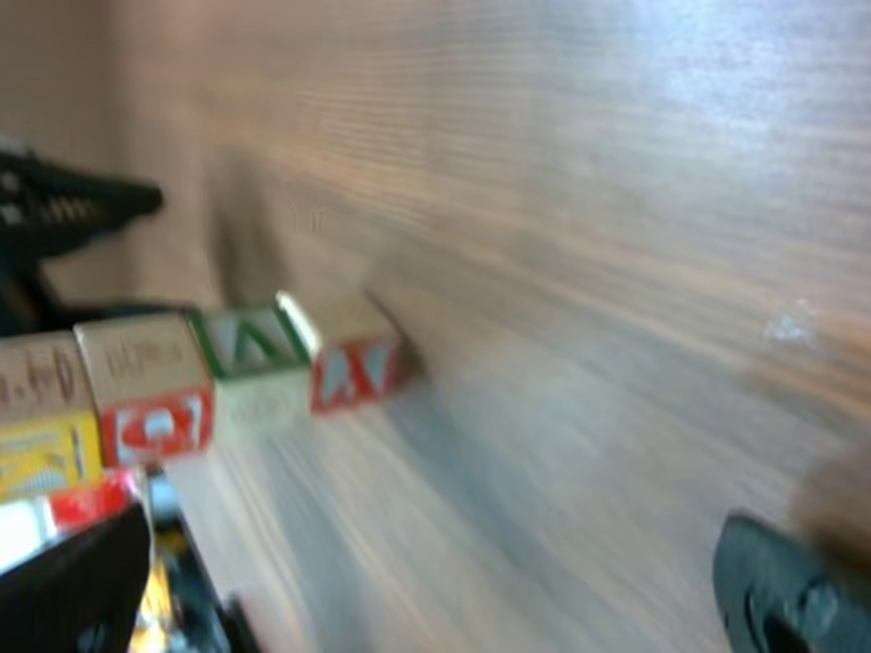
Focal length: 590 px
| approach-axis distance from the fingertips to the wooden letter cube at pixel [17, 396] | 4.7 cm |
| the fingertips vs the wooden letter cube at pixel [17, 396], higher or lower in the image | Lower |
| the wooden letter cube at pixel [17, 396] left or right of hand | Left |
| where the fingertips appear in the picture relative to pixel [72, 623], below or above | Above |
